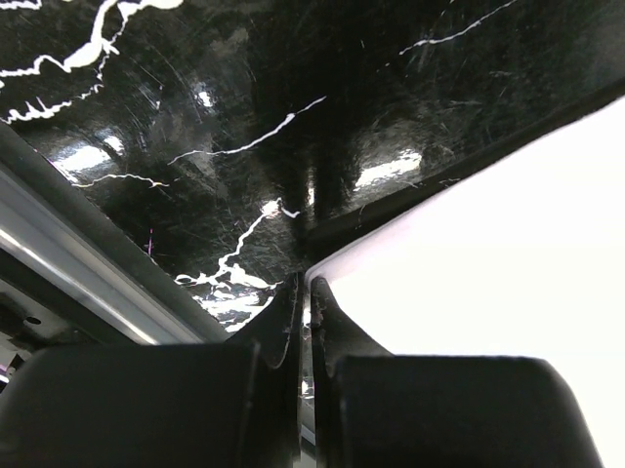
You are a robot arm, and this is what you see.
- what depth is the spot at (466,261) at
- 14.5 centimeters
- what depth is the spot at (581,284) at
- 15.5 centimeters
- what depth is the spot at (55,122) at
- 11.2 centimeters
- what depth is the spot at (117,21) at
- 9.3 centimeters
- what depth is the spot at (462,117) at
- 10.9 centimeters
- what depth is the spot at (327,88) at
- 10.4 centimeters
